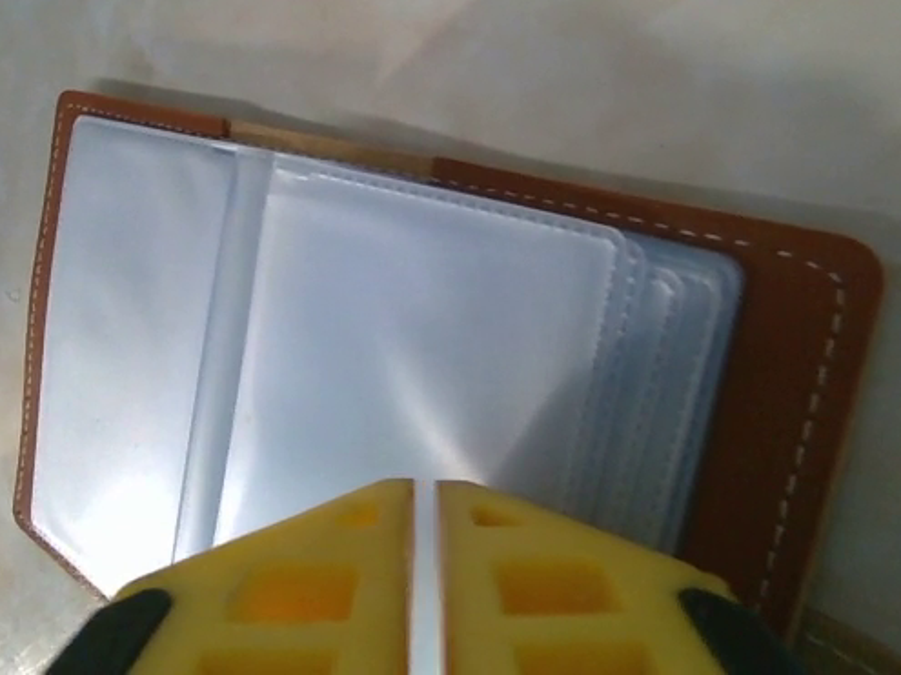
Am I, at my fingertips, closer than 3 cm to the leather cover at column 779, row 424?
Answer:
No
